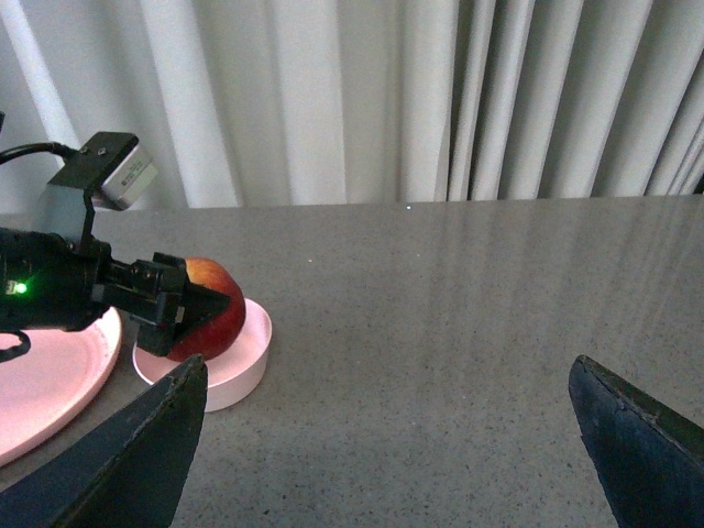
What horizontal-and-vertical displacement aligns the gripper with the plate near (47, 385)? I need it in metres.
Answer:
Left: 0.281 m, down: 0.215 m.
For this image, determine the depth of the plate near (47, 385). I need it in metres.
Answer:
0.388 m.
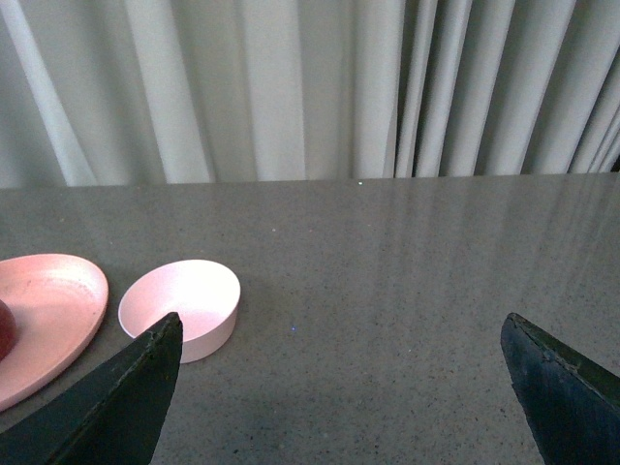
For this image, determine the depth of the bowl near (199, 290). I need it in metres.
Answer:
0.435 m.
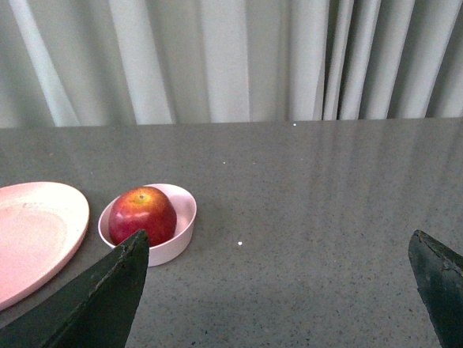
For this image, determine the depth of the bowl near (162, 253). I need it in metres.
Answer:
0.354 m.
